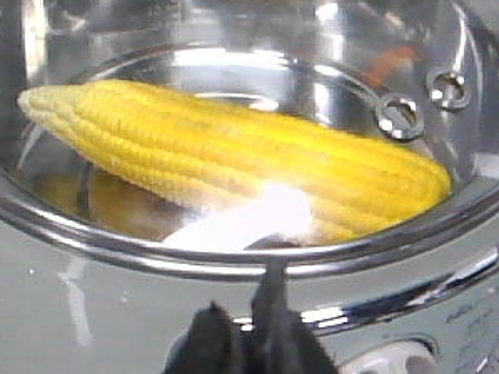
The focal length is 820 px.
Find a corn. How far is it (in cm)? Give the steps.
Pixel: (202, 152)
Opposite edges: (217, 209), (244, 108)
Apparent size = sqrt((244 - 217)**2 + (209 - 108)**2) = 105 px
Actual size ~ 4.1 cm
Depth = focal length * actual size / apparent size = 820 * 4.1 / 105 = 32.0 cm
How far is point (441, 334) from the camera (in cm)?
25.3
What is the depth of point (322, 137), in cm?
30.9
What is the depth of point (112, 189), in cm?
33.0
